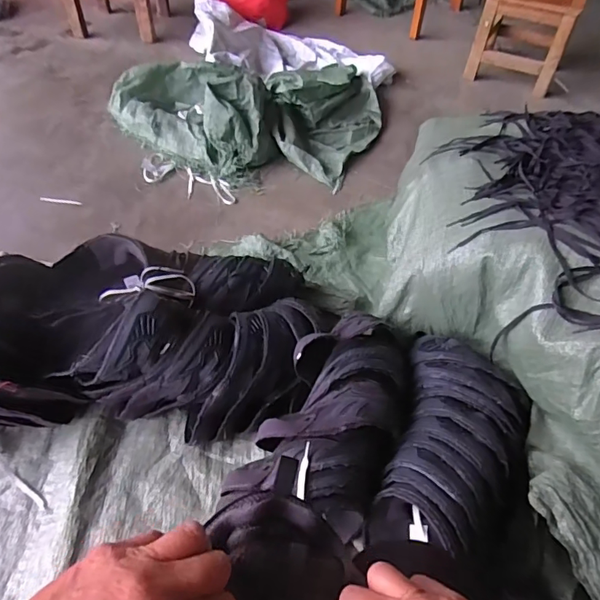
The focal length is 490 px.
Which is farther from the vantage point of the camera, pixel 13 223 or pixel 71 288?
pixel 13 223

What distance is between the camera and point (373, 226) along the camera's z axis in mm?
1209

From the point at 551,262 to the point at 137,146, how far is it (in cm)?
116.6

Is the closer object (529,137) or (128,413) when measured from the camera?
(128,413)

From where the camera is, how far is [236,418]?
79.2 cm

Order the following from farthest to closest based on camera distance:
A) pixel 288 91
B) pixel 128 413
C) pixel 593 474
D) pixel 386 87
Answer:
pixel 386 87 → pixel 288 91 → pixel 128 413 → pixel 593 474

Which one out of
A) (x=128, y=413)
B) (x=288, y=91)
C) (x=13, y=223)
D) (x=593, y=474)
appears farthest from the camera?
(x=288, y=91)

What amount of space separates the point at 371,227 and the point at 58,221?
30.76 inches

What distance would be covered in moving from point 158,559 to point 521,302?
652 mm

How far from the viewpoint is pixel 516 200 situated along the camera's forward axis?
0.808m

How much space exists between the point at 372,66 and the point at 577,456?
1435mm

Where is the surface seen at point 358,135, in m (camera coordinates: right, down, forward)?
(0.177, -0.500, 1.483)

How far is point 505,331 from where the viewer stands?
0.769m

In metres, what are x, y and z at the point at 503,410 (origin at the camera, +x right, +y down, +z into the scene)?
(0.313, 0.170, 0.751)

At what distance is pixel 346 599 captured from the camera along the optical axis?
300mm

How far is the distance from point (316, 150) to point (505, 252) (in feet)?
2.520

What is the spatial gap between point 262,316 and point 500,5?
4.943 ft

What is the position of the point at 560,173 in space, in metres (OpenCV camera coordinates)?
(0.428, -0.208, 0.801)

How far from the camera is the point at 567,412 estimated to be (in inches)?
27.25

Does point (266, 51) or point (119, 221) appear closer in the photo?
point (119, 221)

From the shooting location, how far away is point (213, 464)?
0.814 meters

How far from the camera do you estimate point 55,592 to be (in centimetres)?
25.2

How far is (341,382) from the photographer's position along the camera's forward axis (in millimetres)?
751
